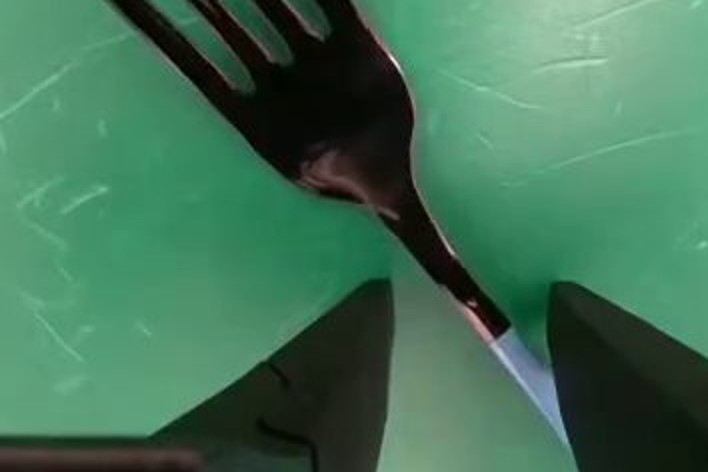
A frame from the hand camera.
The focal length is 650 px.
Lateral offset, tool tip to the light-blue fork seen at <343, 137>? left 0.8 inches
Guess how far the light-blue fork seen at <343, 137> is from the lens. 3.2 inches
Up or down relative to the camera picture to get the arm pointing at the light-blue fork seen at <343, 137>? up
